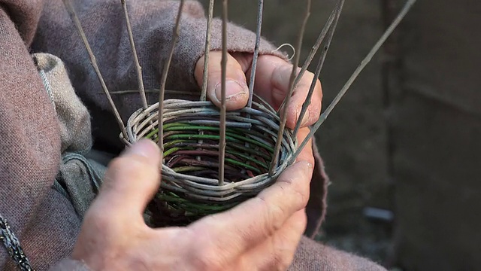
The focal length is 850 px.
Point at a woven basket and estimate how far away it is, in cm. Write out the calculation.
Pixel: (203, 156)
Opposite edges: (126, 143), (296, 141)
Size in the image = √((296 − 126)² + (143 − 141)²) = 170 px
Real size ≈ 9.2 cm
Distance = focal length × real size ÷ size in the image = 850 × 9.2 ÷ 170 = 46.0 cm
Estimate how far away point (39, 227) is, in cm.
45.7
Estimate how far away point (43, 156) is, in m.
0.452
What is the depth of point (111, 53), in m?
0.560
